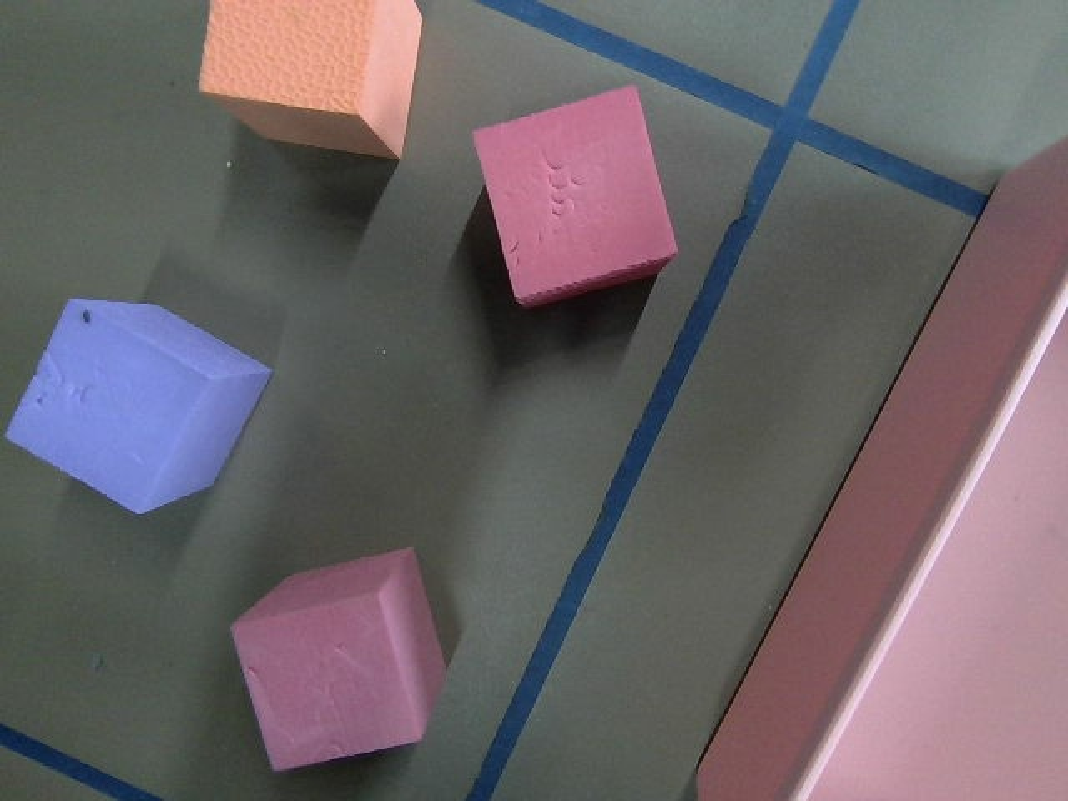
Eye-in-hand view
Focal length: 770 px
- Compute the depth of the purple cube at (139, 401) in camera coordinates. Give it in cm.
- I'd estimate 28.4 cm.
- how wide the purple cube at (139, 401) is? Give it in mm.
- It's about 79 mm across.
